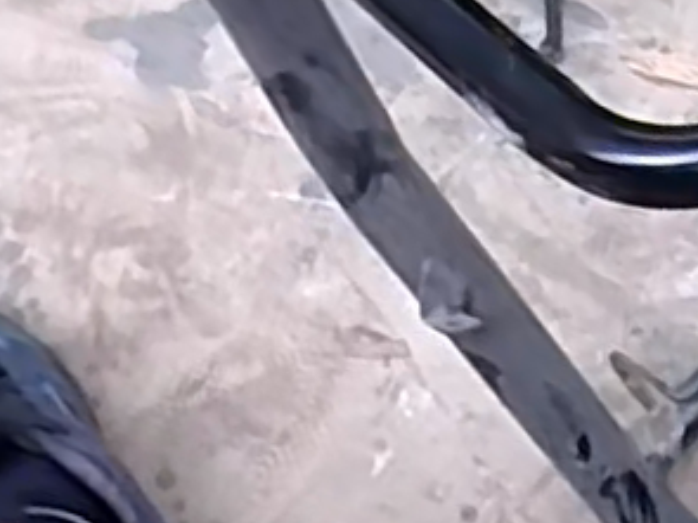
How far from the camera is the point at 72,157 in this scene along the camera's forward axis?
808 mm

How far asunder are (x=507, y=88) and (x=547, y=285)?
432mm

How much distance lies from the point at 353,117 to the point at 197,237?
326 mm

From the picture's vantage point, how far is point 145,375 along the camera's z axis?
28.69 inches

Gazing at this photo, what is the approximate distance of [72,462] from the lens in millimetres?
587

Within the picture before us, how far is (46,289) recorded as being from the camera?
2.517ft

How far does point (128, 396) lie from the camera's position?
0.724 meters

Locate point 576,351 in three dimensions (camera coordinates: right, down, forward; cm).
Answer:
(11.6, 4.7, 68.0)

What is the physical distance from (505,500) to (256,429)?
132 millimetres

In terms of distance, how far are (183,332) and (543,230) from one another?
196 mm

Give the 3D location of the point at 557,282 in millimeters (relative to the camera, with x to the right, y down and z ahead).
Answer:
(111, 12, 707)

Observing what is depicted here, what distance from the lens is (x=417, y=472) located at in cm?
66.5

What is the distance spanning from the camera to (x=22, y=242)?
0.788 m

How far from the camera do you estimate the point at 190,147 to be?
796 mm

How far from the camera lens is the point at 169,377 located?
724 mm

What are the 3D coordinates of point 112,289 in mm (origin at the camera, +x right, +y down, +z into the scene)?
(-123, 14, 762)
